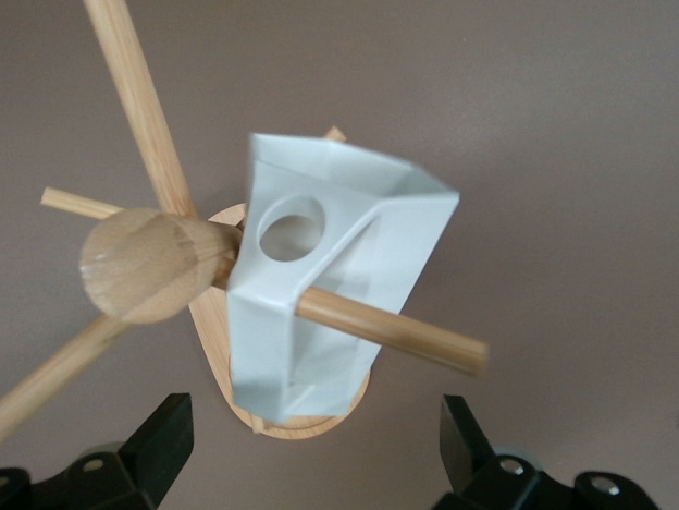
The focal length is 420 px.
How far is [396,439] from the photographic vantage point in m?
0.41

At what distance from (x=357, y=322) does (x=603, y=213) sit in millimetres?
414

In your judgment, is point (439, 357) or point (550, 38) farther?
point (550, 38)

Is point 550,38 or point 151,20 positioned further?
point 550,38

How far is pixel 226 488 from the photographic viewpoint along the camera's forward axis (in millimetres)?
385

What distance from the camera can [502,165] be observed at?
0.41 metres

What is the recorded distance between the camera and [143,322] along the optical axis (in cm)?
9.3

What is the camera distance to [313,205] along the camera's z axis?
12.8 centimetres

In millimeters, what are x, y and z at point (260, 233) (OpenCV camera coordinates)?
(-23, -6, 122)

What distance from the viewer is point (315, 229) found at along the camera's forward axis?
126 mm

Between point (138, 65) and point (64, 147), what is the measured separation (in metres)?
0.30

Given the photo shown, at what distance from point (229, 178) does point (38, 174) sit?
0.15 m

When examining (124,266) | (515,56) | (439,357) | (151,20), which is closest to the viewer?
(124,266)

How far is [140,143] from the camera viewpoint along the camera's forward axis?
11.9 cm

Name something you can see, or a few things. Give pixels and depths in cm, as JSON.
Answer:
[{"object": "peg", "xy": [396, 334], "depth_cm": 11.1}]

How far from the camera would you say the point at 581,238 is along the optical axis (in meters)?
0.42

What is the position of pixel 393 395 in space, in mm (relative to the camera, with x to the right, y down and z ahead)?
(52, 134, 403)

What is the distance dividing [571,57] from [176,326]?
0.46m
